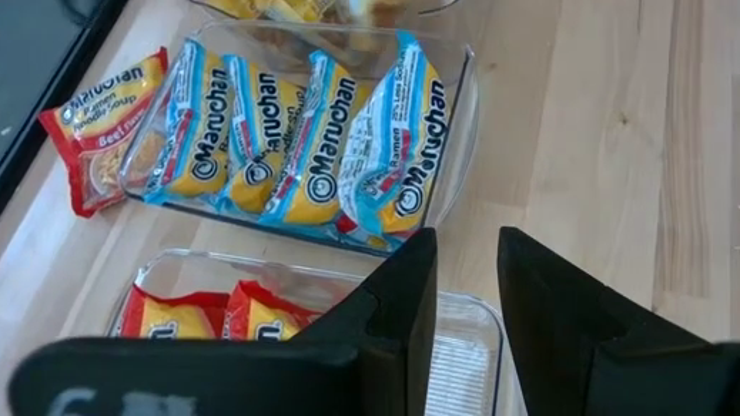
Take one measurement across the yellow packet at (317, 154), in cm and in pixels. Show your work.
Real size ≈ 11.9 cm
Endpoints: (296, 224), (344, 69)
Apparent size = √((344 - 296)² + (224 - 69)²) = 162 px
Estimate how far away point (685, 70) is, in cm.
37.5
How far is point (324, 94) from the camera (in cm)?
33.4
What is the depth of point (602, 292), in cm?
7.2
